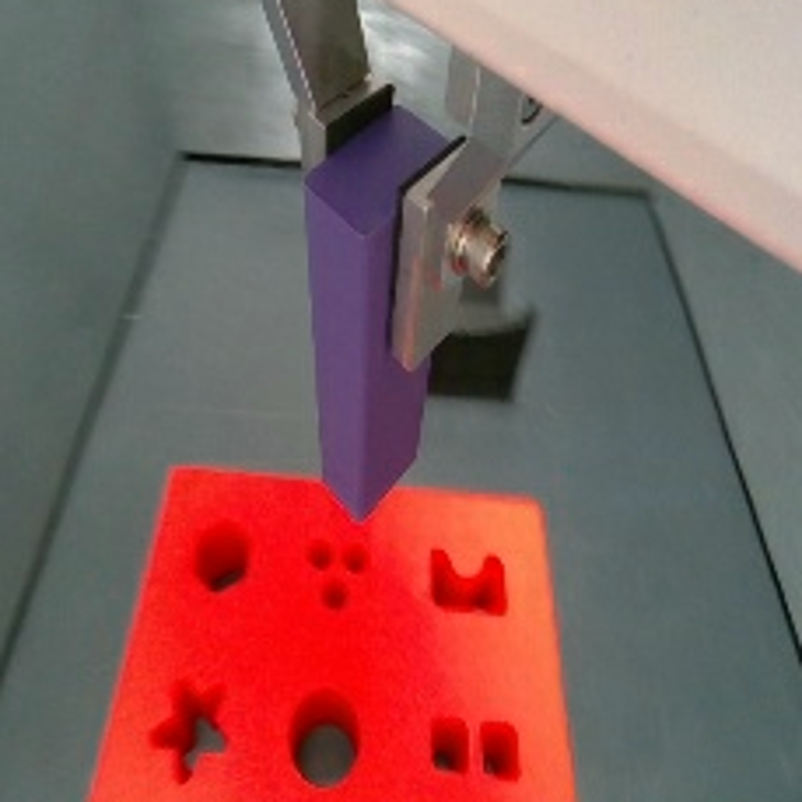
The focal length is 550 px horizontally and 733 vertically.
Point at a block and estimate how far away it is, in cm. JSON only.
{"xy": [299, 674], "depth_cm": 28.4}
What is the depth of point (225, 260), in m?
0.51
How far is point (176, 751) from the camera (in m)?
0.27
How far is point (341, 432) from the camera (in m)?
0.17
